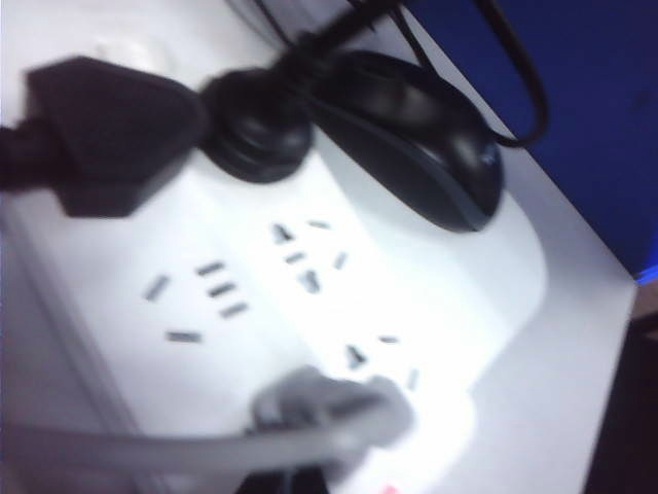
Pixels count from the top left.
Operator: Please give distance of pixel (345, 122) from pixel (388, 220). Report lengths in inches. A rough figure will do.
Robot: Taking depth into account, pixel (345, 122) and pixel (388, 220) are 2 inches apart.
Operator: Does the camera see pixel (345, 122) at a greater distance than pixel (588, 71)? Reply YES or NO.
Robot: NO
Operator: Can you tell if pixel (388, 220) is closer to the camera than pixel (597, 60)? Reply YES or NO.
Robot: YES
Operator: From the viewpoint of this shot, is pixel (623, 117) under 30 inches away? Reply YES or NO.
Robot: YES
